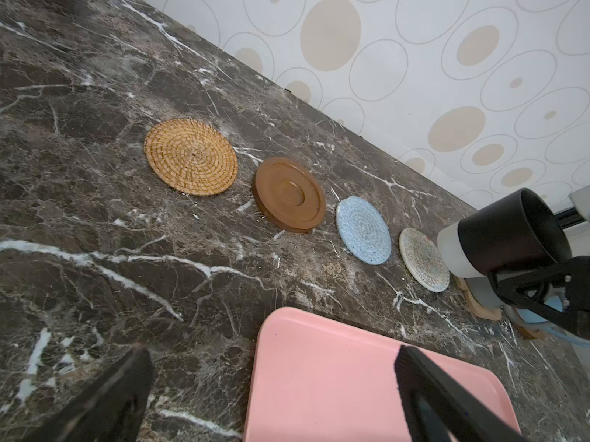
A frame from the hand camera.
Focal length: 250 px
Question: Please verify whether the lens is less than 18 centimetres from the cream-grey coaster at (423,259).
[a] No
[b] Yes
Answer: [a] No

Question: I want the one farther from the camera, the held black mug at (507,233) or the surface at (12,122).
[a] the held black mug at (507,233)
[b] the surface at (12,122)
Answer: [a] the held black mug at (507,233)

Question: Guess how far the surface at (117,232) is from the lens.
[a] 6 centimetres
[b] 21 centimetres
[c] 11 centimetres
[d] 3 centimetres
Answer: [b] 21 centimetres

